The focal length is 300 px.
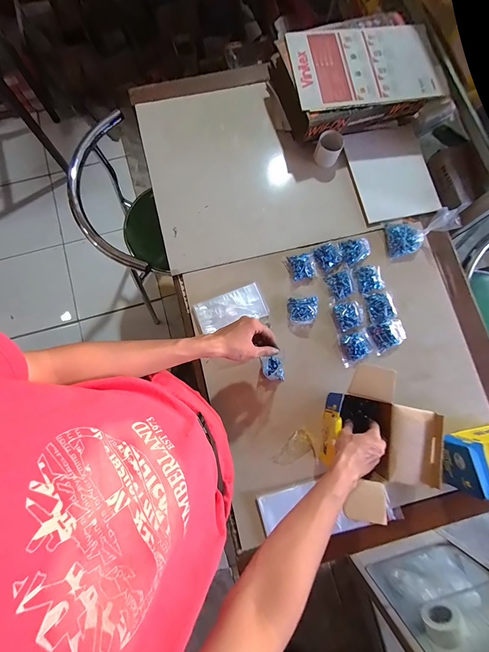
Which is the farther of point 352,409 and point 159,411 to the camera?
point 352,409

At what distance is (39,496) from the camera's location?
190mm

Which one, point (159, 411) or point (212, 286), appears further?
point (212, 286)

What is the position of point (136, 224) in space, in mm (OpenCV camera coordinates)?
(-390, -364, 1087)

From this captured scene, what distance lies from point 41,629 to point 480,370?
848 mm

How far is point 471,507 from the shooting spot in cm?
62.5

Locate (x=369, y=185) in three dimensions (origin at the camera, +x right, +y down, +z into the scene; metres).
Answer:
(0.313, -0.353, 0.758)

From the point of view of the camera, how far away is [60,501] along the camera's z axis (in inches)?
7.95

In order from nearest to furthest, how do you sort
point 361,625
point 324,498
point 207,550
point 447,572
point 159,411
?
point 207,550
point 159,411
point 324,498
point 447,572
point 361,625

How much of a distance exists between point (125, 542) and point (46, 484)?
85mm

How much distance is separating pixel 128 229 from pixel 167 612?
3.582ft

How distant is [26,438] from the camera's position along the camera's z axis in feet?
0.688

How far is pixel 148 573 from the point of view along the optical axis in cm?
23.3

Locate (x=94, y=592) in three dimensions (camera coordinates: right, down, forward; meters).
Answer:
(-0.097, 0.172, 0.195)

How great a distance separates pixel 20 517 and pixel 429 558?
144.6cm

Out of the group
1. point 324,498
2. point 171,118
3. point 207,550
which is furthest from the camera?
point 171,118

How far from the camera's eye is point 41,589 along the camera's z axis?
17.1 centimetres

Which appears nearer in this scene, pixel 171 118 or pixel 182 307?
pixel 182 307

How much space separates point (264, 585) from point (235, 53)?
2.147 m

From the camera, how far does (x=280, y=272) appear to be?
0.708 m

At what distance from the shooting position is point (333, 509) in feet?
1.389

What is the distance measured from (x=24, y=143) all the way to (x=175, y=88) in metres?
1.399

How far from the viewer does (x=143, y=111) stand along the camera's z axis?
77.8 cm
